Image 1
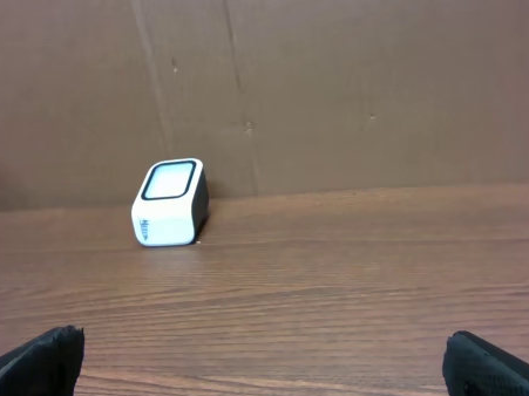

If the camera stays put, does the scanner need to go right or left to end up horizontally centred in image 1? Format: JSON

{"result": "right"}

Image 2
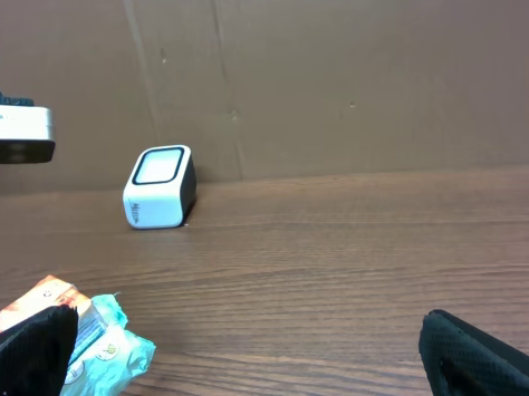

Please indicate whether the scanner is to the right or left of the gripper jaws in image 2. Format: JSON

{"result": "left"}

